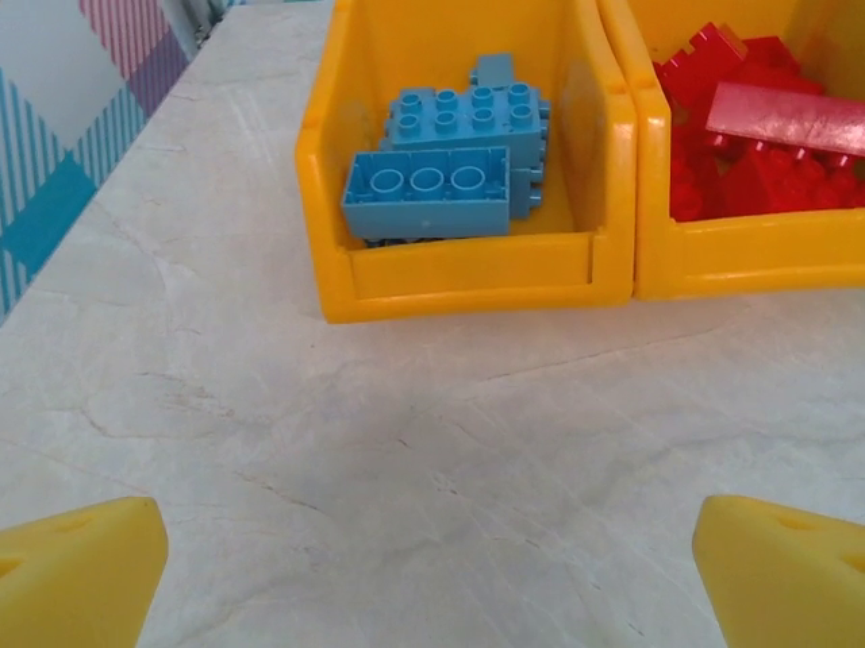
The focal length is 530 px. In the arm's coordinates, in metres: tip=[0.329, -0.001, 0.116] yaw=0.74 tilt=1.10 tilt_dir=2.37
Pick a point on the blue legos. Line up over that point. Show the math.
Blue legos: at (446, 155)
Where the gripper would land: (460, 615)
Offset right in the picture ~ 0.004 m
Offset up in the picture ~ 0.155 m
Picture right, in the arm's axes = (cos(yaw), sin(yaw)) = (cos(0.74), sin(0.74)) = (0.738, 0.674)
Picture up, in the arm's axes = (-sin(yaw), cos(yaw)) = (-0.674, 0.738)
Move = offset right * picture right + offset up * picture up = 0.004 * (0.738, 0.674) + 0.155 * (-0.674, 0.738) = (-0.102, 0.117) m
Goal = tip + move = (0.329, -0.001) + (-0.102, 0.117) = (0.227, 0.116) m
Length of the move = sqrt((-0.102)**2 + 0.117**2) = 0.155 m
Already lined up (within 0.02 m)? 0.155 >= 0.02, so no
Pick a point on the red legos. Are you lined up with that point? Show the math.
Red legos: at (757, 135)
Where the gripper would land: (460, 615)
Offset right in the picture ~ 0.127 m
Offset up in the picture ~ 0.157 m
Picture right, in the arm's axes = (cos(yaw), sin(yaw)) = (cos(0.74), sin(0.74)) = (0.738, 0.674)
Picture up, in the arm's axes = (-sin(yaw), cos(yaw)) = (-0.674, 0.738)
Move = offset right * picture right + offset up * picture up = 0.127 * (0.738, 0.674) + 0.157 * (-0.674, 0.738) = (-0.012, 0.201) m
Goal = tip + move = (0.329, -0.001) + (-0.012, 0.201) = (0.317, 0.200) m
Length of the move = sqrt((-0.012)**2 + 0.201**2) = 0.201 m
Lined up (within 0.02 m)? 0.201 >= 0.02, so no
